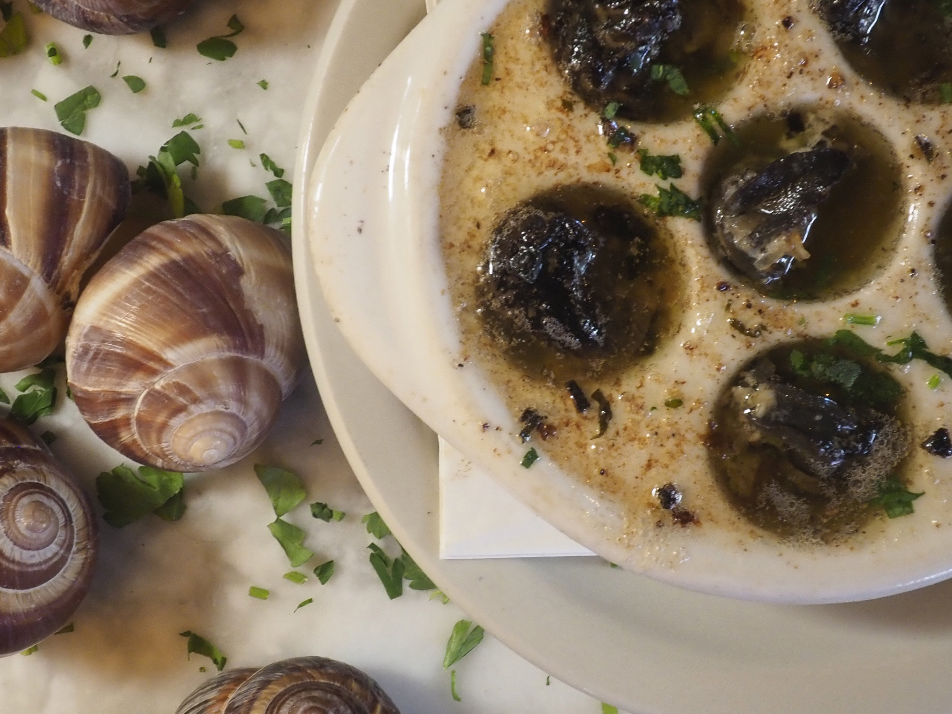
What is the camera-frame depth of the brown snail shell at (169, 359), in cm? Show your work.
Edge pixels: (187, 216), (187, 472)
True size across the view: about 4.4 cm
Size in the image = 472 - 216 = 256 px
Focal length: about 1360 px
Distance = focal length * true size / size in the image = 1360 * 4.4 / 256 = 23.4 cm
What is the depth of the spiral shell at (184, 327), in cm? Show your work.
Edge pixels: (187, 216), (187, 471)
True size across the view: about 4.4 cm
Size in the image = 471 - 216 = 255 px
Distance = focal length * true size / size in the image = 1360 * 4.4 / 255 = 23.5 cm
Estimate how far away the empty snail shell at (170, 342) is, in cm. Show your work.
Edge pixels: (189, 215), (187, 472)
True size across the view: about 4.4 cm
Size in the image = sqrt((189 - 187)^2 + (472 - 215)^2) = 257 px
Distance = focal length * true size / size in the image = 1360 * 4.4 / 257 = 23.3 cm
